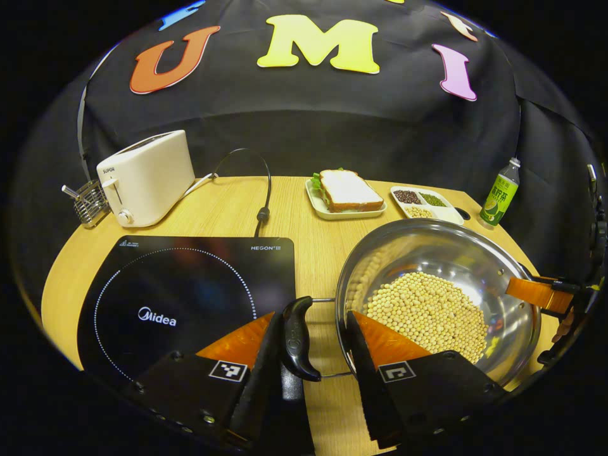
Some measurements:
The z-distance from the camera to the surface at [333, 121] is 47.8 cm.
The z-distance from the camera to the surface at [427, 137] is 47.0 cm.
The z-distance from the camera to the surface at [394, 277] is 22.8 cm.
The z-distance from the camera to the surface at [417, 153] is 50.3 cm.
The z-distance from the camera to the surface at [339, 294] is 14.9 cm.
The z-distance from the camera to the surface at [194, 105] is 41.6 cm.
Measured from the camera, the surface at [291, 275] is 21.2 cm away.
